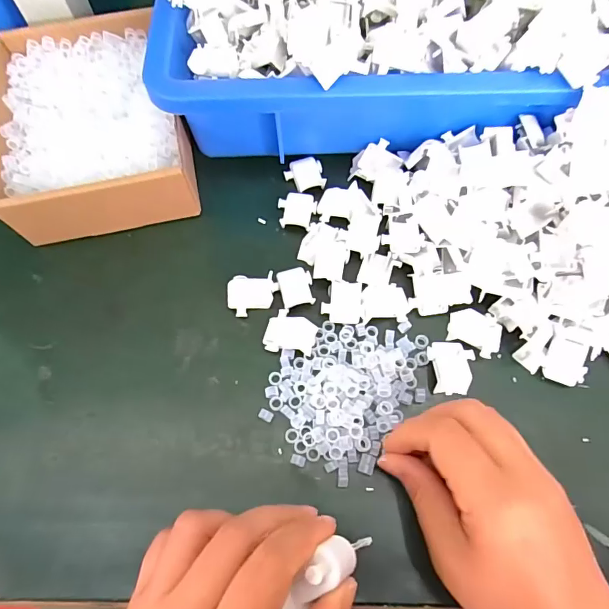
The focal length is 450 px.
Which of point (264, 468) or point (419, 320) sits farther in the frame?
point (419, 320)

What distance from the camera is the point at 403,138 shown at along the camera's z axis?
340mm

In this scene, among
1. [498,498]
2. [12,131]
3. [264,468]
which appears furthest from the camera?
[12,131]

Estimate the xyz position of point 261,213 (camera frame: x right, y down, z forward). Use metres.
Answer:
(-0.033, -0.070, 0.344)

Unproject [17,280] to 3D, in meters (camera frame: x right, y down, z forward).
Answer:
(-0.211, -0.018, 0.328)

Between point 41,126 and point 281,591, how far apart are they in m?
0.353

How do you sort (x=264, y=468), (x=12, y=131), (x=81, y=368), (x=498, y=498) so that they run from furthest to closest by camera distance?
(x=12, y=131), (x=81, y=368), (x=264, y=468), (x=498, y=498)

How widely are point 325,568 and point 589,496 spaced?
0.175m

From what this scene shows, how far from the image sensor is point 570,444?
0.911 feet

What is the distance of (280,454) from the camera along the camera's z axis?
27.6cm

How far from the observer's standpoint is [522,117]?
12.13 inches

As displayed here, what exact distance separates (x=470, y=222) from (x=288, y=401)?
173 mm

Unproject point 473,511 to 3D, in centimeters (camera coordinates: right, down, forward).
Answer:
(7.8, 9.6, 20.8)

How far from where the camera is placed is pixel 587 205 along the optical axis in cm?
28.6

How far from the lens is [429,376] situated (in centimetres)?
29.0

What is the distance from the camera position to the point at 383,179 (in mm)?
335

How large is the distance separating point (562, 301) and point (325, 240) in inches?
6.43

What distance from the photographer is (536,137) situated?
30.5 cm

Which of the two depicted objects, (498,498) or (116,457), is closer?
(498,498)

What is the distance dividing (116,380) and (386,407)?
0.179 m

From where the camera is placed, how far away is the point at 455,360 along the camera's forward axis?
292 millimetres

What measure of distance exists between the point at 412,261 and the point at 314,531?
7.29 inches
